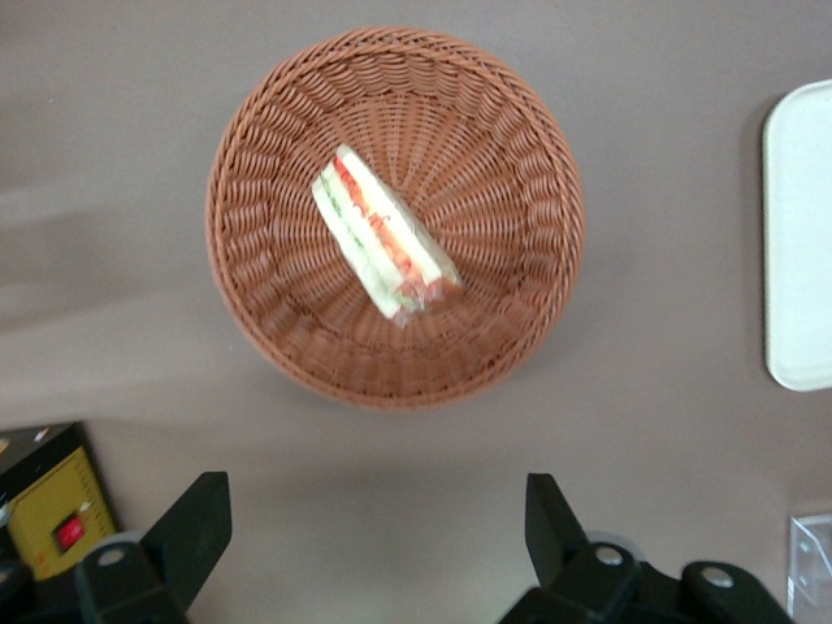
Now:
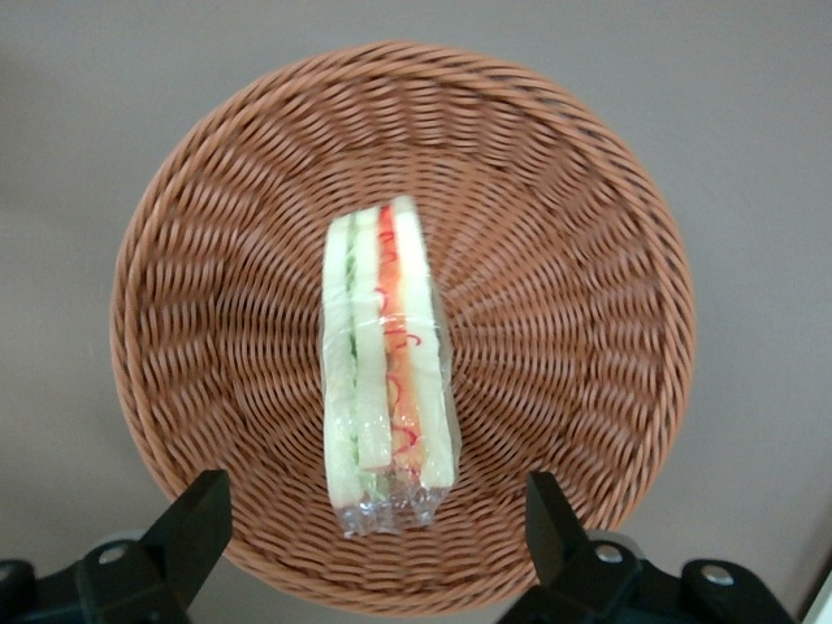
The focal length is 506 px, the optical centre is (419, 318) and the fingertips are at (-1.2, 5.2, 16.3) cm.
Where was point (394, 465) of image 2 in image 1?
[406, 281]
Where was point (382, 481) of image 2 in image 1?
[405, 292]
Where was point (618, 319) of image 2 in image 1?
[533, 178]
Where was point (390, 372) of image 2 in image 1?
[382, 240]
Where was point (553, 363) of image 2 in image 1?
[501, 223]
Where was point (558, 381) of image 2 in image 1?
[507, 235]
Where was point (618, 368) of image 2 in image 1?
[541, 214]
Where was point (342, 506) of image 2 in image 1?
[392, 315]
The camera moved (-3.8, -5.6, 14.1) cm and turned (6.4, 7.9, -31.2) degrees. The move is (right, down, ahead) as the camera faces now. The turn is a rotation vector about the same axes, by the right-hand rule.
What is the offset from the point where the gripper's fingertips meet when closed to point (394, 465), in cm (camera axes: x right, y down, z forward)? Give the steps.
In image 1: (406, 281)
Lens distortion: small
Without the rotation = (406, 281) rotated by (-6.4, -7.9, 31.2) degrees = (345, 315)
Disparity in y = 315 - 465 = -150 px
Pixels from centre = 315 - 318 = -3 px
Depth = (focal length * move down - pixels from centre * move ahead) / disparity = (506 * (-5.6) - (-3) * 14.1) / (-150) = (-2833.6 - (-42.3)) / (-150) = -2791.3 / (-150) = 18.6 cm
Right of the camera = (x - centre x) * depth / focal length = (394 - 419) * 18.6 / 506 = -0.9 cm
Down from the camera = (y - centre y) * depth / focal length = (465 - 318) * 18.6 / 506 = 5.4 cm
From the fingertips = (right, down, depth) - fingertips = (-0.9, 5.4, 18.6) - (-1.2, 5.2, 16.3) = (0.3, 0.2, 2.3) cm
Would the fingertips close on that exact spot? no
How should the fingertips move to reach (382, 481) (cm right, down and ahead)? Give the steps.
In image 1: (405, 292)
Lens distortion: small
Without the rotation = (405, 292) rotated by (-6.4, -7.9, 31.2) degrees = (338, 324)
Disparity in y = 324 - 481 = -157 px
Pixels from centre = 324 - 318 = 6 px
Depth = (focal length * move down - pixels from centre * move ahead) / disparity = (506 * (-5.6) - 6 * 14.1) / (-157) = (-2833.6 - 84.6) / (-157) = -2918.2 / (-157) = 18.6 cm
Right of the camera = (x - centre x) * depth / focal length = (382 - 419) * 18.6 / 506 = -1.4 cm
Down from the camera = (y - centre y) * depth / focal length = (481 - 318) * 18.6 / 506 = 6.0 cm
From the fingertips = (right, down, depth) - fingertips = (-1.4, 6.0, 18.6) - (-1.2, 5.2, 16.3) = (-0.2, 0.8, 2.3) cm
Would the fingertips close on that exact spot? no
